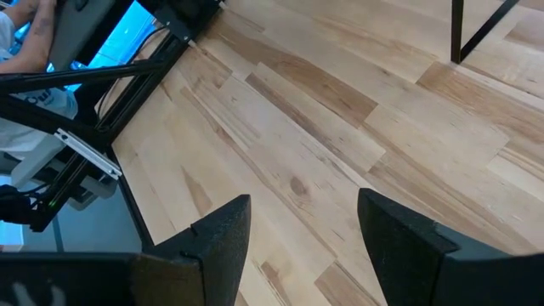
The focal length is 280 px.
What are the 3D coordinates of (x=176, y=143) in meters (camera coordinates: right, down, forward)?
(-0.196, -0.020, 0.539)

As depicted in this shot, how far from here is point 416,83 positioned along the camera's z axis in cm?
34.7

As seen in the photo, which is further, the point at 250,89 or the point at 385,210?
the point at 250,89

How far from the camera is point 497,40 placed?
31.7cm

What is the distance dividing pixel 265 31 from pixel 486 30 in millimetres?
344

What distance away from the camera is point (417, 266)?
6.6 centimetres

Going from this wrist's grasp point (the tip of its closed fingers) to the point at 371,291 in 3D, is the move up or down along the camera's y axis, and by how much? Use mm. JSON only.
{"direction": "down", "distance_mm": 131}

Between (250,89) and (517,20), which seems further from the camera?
(250,89)

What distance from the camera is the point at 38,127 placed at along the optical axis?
54.2 centimetres

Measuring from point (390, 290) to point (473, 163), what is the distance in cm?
27.4

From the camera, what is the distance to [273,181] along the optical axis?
40.3 cm

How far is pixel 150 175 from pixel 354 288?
0.429 metres

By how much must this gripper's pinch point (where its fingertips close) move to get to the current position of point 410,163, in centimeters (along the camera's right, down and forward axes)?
(14.6, -0.7, 21.0)

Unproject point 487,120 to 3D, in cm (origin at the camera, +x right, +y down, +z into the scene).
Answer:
(22.9, -3.6, 29.6)

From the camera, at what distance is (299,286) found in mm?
335

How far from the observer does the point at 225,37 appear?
573mm

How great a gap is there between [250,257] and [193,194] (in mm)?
160

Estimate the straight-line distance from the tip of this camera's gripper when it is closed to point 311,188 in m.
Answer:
0.265

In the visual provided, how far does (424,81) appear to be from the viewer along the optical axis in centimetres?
34.3

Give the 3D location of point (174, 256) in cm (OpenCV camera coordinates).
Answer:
(-2.2, 2.2, 5.9)

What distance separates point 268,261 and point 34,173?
1.066 metres

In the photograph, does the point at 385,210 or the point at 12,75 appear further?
the point at 12,75

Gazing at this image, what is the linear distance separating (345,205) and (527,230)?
0.171 m

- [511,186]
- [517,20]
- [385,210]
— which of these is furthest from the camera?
[517,20]

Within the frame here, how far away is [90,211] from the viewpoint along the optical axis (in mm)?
2026

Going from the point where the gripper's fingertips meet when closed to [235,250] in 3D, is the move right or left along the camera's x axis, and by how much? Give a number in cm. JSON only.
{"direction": "left", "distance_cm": 2.3}

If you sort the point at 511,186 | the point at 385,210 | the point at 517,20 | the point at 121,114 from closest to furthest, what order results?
the point at 385,210 → the point at 511,186 → the point at 517,20 → the point at 121,114
